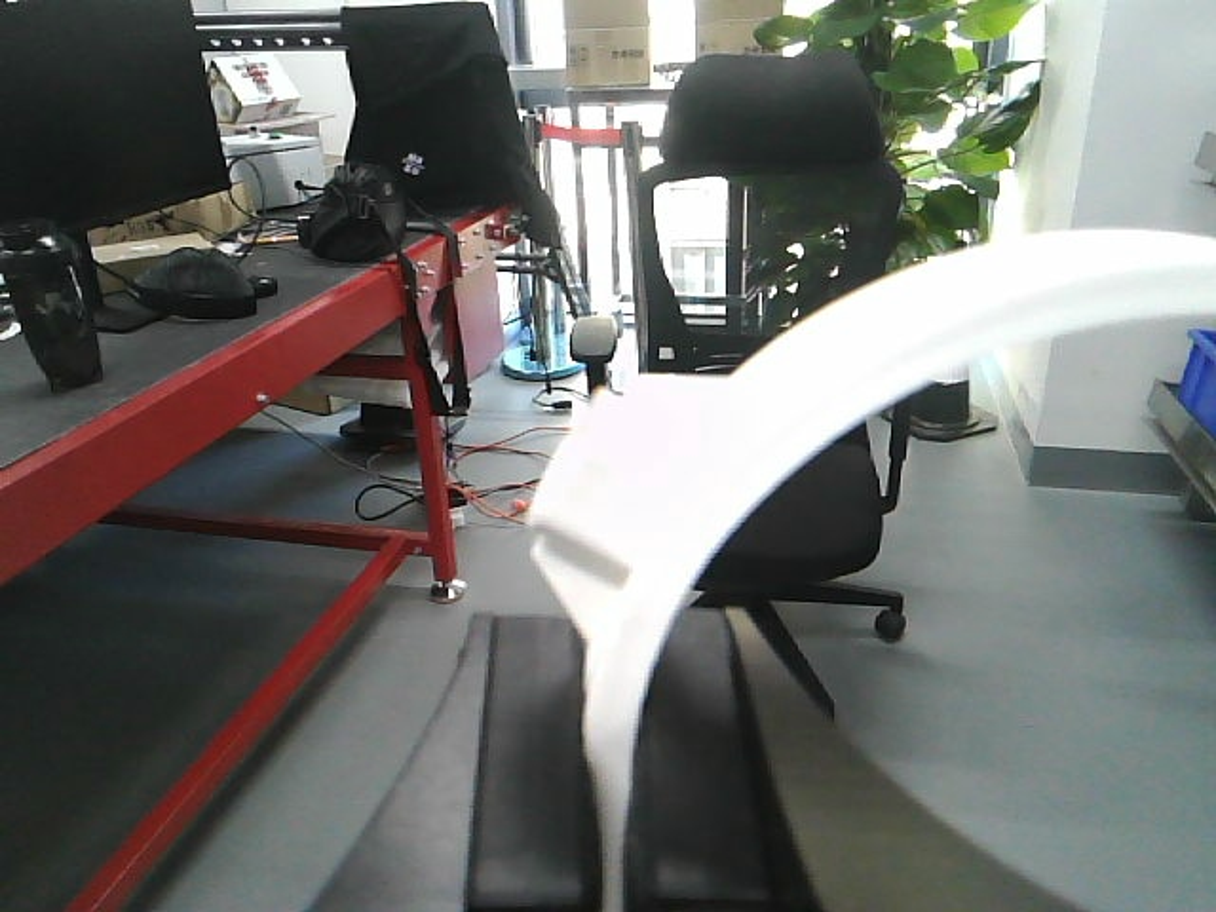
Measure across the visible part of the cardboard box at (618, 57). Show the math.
Real size ≈ 24.9 cm
Edge pixels: (566, 59), (649, 56)
Size in the image = √((649 − 566)² + (59 − 56)²) = 83 px
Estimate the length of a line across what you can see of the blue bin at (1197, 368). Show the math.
Real size ≈ 18.3 cm
Edge pixels: (1197, 329), (1197, 420)
Size in the image = 420 − 329 = 91 px
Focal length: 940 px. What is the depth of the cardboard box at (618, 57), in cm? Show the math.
Depth = focal length × real size ÷ size in the image = 940 × 24.9 ÷ 83 = 282.0 cm
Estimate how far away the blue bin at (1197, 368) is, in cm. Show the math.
Depth = focal length × real size ÷ size in the image = 940 × 18.3 ÷ 91 = 189.0 cm
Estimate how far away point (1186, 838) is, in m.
1.385
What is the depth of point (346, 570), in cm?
218.0
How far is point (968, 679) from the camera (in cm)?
172.5
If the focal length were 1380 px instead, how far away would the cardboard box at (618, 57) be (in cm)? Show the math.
Depth = focal length × real size ÷ size in the image = 1380 × 24.9 ÷ 83 = 414.0 cm
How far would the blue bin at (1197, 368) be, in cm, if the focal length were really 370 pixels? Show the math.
Depth = focal length × real size ÷ size in the image = 370 × 18.3 ÷ 91 = 74.4 cm
